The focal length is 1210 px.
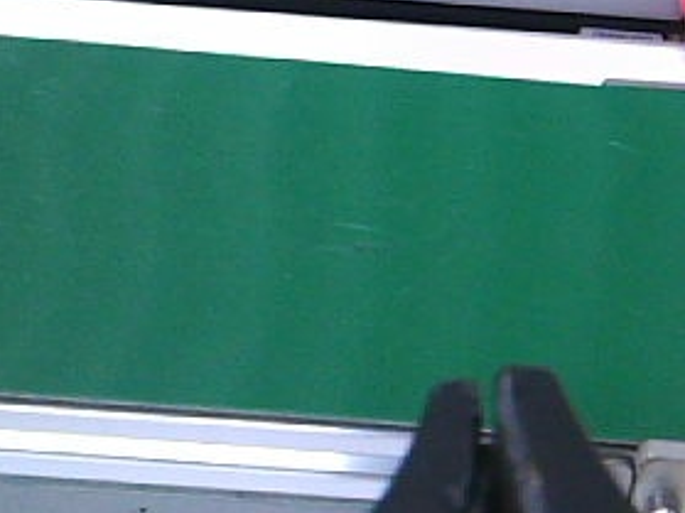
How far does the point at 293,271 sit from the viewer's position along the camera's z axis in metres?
0.29

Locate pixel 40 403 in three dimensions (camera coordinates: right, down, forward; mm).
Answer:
(-60, 29, 256)

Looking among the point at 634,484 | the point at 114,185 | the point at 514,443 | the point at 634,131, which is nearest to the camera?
the point at 514,443

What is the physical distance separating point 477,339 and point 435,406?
162mm

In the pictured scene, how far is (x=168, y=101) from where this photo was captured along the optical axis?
1.137 feet

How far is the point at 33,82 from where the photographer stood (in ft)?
1.16

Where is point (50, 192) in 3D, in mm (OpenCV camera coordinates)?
(-72, -16, 312)

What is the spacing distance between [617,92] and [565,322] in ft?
0.36

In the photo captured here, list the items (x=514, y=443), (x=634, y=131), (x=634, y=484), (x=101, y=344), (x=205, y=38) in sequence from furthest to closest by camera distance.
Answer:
(x=205, y=38) > (x=634, y=131) > (x=101, y=344) > (x=634, y=484) > (x=514, y=443)

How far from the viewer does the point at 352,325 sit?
0.27m

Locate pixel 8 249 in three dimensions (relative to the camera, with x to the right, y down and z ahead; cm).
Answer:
(-7.7, -0.2, 29.4)

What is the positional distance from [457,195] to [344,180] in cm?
3.0

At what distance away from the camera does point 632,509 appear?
0.288 feet

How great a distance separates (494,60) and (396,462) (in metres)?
0.30

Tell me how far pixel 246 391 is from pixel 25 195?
91 millimetres

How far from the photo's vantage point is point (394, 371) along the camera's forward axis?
10.25 inches

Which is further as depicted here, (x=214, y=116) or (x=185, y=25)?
(x=185, y=25)

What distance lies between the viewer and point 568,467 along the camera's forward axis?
0.09 m

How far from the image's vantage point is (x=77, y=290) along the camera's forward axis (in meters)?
0.28

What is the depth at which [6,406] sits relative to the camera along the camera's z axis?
10.08 inches

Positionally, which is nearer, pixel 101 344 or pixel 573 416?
pixel 573 416
